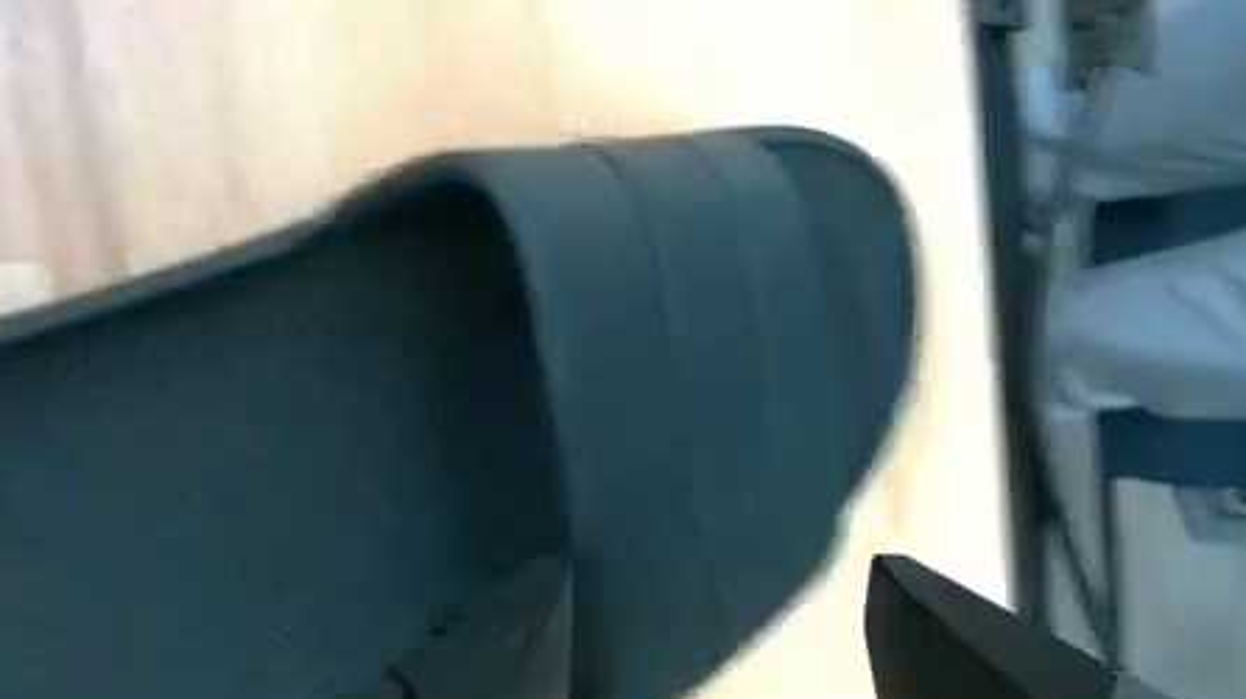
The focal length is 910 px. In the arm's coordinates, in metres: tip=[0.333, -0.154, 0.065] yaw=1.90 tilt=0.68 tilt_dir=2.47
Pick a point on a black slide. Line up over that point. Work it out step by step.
Black slide: at (141, 504)
Going straight down, the gripper lands at: (647, 582)
Offset right in the picture ≈ -0.058 m
Offset up in the picture ≈ 0.010 m
Picture right, in the arm's axes = (cos(yaw), sin(yaw)) = (cos(1.90), sin(1.90)) = (-0.323, 0.946)
Picture up, in the arm's axes = (-sin(yaw), cos(yaw)) = (-0.946, -0.323)
Move = offset right · picture right + offset up · picture up = -0.058 · (-0.323, 0.946) + 0.010 · (-0.946, -0.323) = (0.009, -0.058) m
New position = tip + move = (0.333, -0.154) + (0.009, -0.058) = (0.342, -0.212) m
Length of the move = √(0.009² + (-0.058)²) = 0.059 m
Lined up before the move (within 0.02 m)? 0.059 ≥ 0.02, so no
